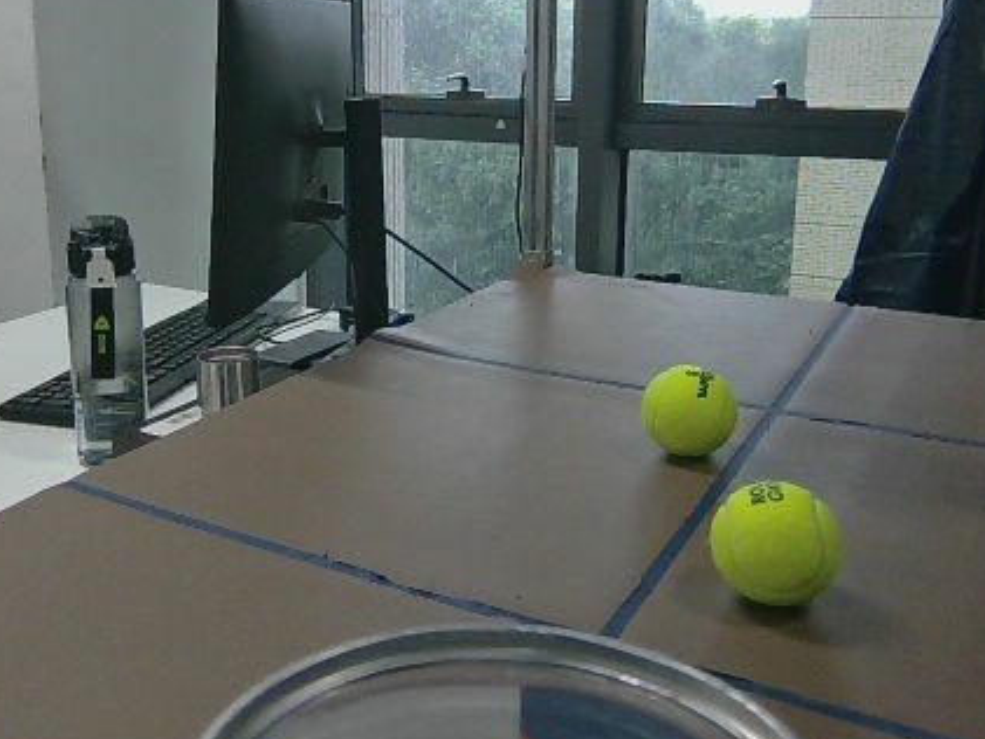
Can you estimate how wide the ball located at (773,536) actually is?
A: 32mm
B: 68mm
B
How far does the camera sit from the ball located at (773,536)?
A: 575mm
B: 1147mm
A
